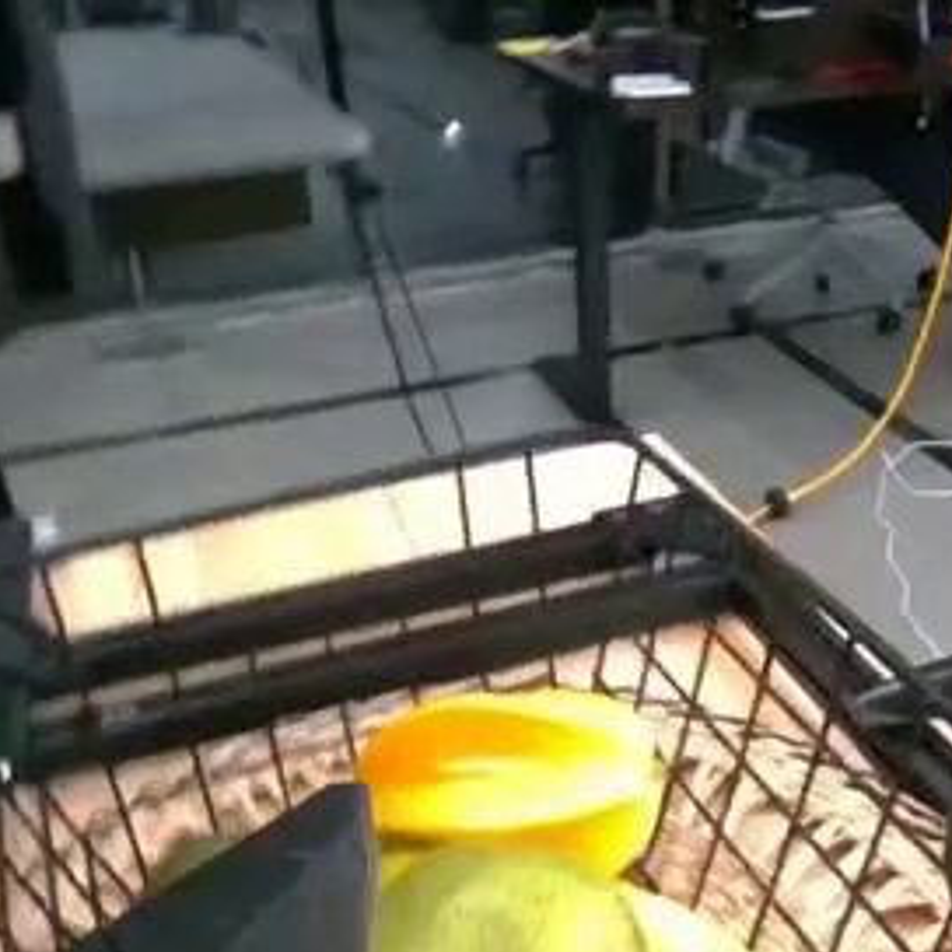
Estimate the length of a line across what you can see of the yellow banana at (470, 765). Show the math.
Physical size: about 9.5 cm
Endpoints: (362, 751), (664, 791)
Apparent size = sqrt((664 - 362)^2 + (791 - 751)^2) = 305 px
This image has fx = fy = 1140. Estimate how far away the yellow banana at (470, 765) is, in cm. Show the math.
Depth = focal length * physical size / apparent size = 1140 * 9.5 / 305 = 35.5 cm
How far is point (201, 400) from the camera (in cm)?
279.0
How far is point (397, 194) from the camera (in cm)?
336.5
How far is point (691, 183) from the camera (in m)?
3.334
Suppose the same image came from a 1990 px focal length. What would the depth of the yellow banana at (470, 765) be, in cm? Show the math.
Depth = focal length * physical size / apparent size = 1990 * 9.5 / 305 = 62.0 cm
